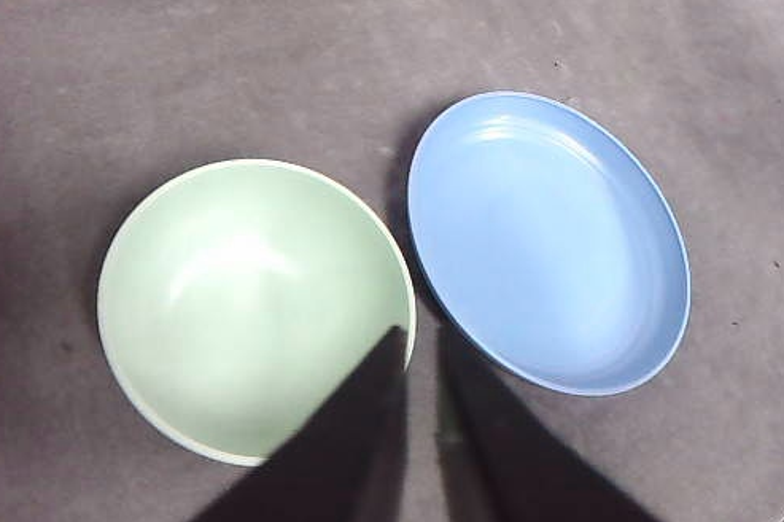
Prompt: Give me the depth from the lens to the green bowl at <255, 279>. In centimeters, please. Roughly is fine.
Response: 37

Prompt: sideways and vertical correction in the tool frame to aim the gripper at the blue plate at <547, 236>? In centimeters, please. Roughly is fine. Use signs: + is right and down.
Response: (8, 13)

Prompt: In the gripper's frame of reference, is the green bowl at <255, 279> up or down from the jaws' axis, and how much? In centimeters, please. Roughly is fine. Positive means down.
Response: 11

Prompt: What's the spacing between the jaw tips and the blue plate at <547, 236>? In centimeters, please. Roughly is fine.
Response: 35

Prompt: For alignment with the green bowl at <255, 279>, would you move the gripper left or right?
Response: left

